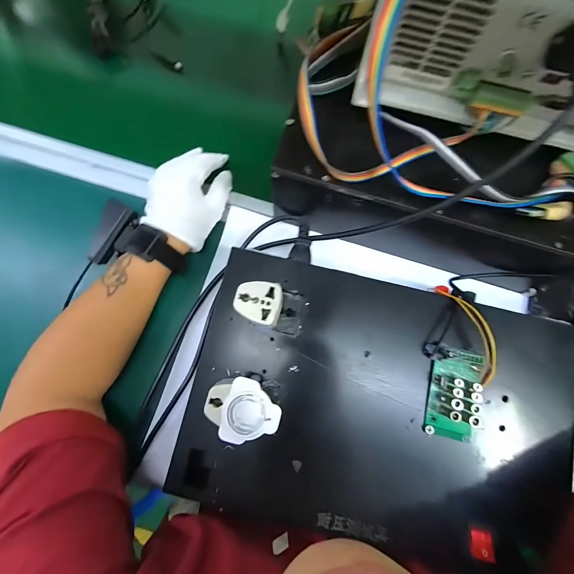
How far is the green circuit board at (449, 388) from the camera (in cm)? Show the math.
Endpoints: (460, 349), (449, 438)
Real size ≈ 7.8 cm
Size in pixels = √((460 - 449)² + (438 - 349)²) = 90 px
Focal length ≈ 280 px
Distance from the camera = focal length × real size / size in pixels = 280 × 7.8 / 90 = 24.3 cm
